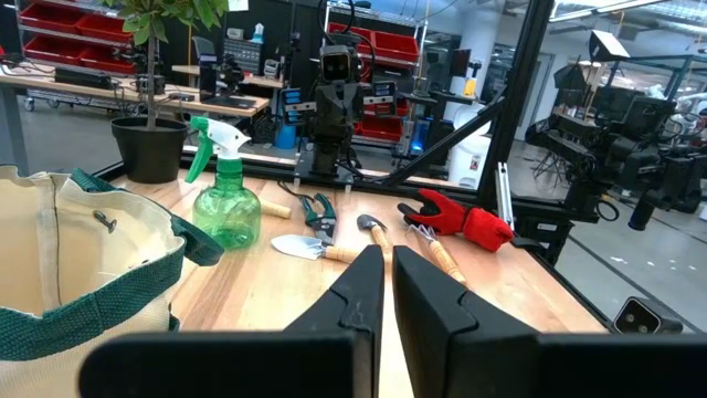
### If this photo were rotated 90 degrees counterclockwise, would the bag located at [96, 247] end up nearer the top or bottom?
bottom

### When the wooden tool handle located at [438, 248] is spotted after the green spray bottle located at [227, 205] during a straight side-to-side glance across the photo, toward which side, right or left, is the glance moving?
right

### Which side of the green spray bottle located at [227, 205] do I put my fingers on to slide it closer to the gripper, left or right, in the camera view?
left

